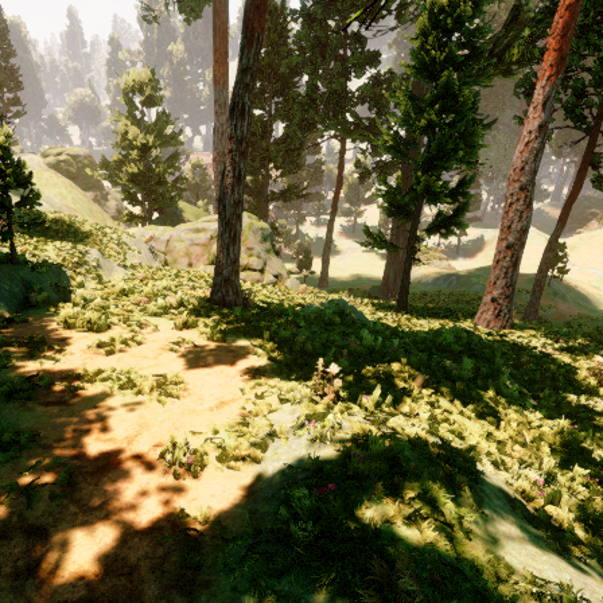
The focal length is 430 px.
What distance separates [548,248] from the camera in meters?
27.4

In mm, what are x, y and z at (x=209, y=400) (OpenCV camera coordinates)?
(-1627, 1690, 7392)

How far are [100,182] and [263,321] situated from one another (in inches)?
2076

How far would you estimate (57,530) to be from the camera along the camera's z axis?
4.49m

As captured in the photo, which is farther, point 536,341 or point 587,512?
point 536,341

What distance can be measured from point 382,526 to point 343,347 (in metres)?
6.24

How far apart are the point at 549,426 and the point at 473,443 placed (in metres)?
2.38

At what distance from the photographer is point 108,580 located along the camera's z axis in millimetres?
4064

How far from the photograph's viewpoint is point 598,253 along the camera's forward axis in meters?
56.9

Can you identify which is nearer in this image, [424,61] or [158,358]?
[158,358]

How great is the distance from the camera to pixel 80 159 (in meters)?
51.3

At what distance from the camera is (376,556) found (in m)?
3.73

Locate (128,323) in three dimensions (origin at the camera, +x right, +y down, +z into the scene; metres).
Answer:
(-4.39, 0.54, 10.48)

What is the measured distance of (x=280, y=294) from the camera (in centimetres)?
1876

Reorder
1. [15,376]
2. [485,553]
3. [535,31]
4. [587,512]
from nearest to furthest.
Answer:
[485,553] < [587,512] < [15,376] < [535,31]

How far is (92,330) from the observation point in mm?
9758

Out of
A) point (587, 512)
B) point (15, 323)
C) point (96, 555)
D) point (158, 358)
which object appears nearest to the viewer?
point (96, 555)

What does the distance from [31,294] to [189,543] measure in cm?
937

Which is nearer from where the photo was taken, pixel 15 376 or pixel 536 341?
pixel 15 376

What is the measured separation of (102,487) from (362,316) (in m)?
11.8

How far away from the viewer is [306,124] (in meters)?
33.5

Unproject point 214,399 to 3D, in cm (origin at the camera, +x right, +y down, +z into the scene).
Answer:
(-155, 168, 745)

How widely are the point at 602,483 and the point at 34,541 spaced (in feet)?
25.4
